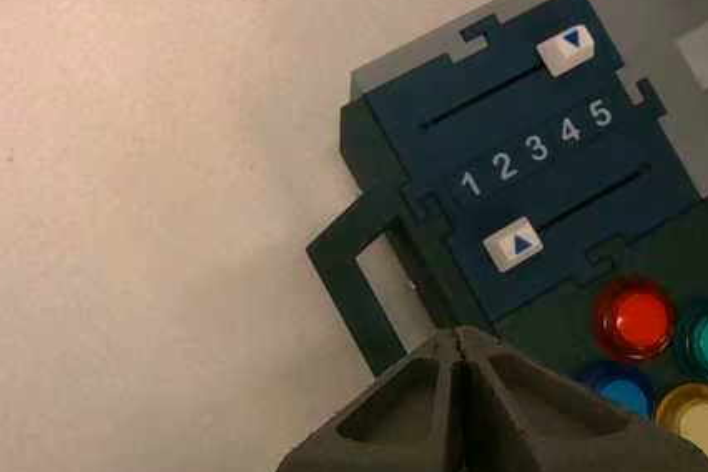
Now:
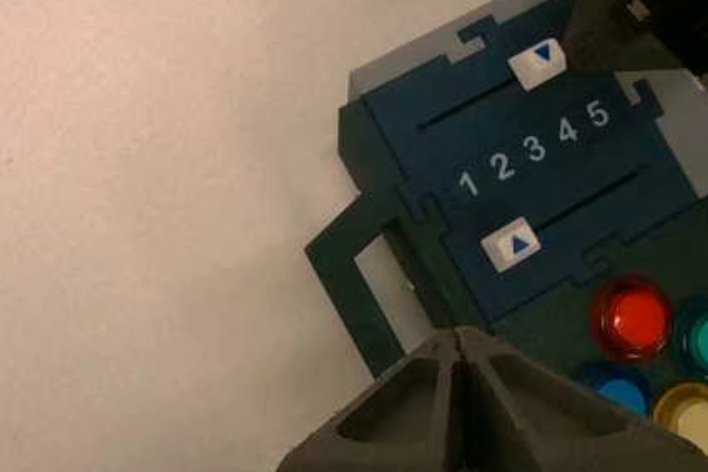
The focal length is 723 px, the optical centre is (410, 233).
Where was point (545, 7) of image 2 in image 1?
[547, 6]
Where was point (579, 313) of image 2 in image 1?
[581, 313]
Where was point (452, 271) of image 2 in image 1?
[454, 271]
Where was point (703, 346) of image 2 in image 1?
[706, 347]
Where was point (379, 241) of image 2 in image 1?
[381, 241]
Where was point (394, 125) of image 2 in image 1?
[396, 124]
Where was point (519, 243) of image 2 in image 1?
[521, 243]
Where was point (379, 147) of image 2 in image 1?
[381, 146]
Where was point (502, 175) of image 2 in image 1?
[504, 174]
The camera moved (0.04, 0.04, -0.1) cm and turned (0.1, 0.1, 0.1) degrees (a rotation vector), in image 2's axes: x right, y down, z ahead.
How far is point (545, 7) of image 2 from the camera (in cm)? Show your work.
Match in image 1: (547, 6)
Lens distortion: small
Without the rotation = (547, 6) rotated by (-0.1, -0.1, -0.1) degrees = (545, 7)
Parallax in x = 545 - 545 = 0 px, too small to triangulate
Estimated depth ≈ 28.9 cm
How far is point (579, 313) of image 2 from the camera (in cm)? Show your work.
Match in image 1: (581, 313)
Lens distortion: small
Without the rotation = (581, 313) rotated by (-0.1, -0.1, -0.1) degrees = (580, 314)
Parallax in x = 580 - 579 = 1 px, too small to triangulate
Estimated depth ≈ 27.6 cm
